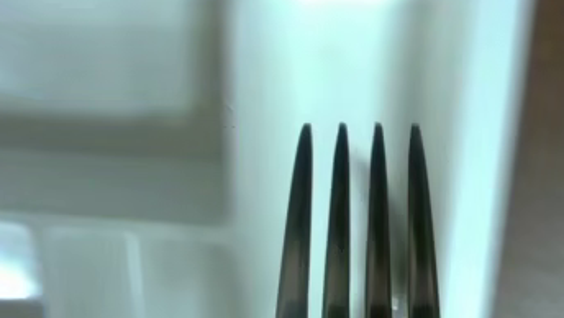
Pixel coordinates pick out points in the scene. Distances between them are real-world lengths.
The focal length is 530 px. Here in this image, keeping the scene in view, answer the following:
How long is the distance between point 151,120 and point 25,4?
2.87 inches

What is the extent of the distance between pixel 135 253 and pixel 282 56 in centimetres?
12.4

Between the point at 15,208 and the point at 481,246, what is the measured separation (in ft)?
0.594

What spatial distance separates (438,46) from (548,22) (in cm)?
4.9

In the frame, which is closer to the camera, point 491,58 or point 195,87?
point 491,58

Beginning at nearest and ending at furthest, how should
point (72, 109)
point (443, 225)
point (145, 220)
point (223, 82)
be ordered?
1. point (443, 225)
2. point (145, 220)
3. point (223, 82)
4. point (72, 109)

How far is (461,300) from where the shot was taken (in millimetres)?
186

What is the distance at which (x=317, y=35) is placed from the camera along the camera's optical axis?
0.725ft

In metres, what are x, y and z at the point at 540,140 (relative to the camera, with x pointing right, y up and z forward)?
(0.109, 0.008, 0.213)

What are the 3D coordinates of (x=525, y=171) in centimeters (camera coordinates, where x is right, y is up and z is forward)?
(10.5, -0.5, 21.8)

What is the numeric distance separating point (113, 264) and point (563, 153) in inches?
8.23

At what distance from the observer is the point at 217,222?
206mm

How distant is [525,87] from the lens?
0.209 metres

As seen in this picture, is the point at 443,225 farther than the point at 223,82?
No

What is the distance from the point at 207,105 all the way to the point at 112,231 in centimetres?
6.6

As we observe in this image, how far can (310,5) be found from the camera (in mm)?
215

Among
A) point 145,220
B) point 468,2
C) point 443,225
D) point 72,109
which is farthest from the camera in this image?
point 72,109

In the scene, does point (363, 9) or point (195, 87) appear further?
point (195, 87)

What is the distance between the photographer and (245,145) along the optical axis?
19.6cm

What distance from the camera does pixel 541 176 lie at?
216 millimetres

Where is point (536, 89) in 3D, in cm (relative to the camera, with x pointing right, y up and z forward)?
(10.5, 2.9, 20.8)

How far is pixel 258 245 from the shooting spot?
0.208 metres

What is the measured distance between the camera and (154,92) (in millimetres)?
246
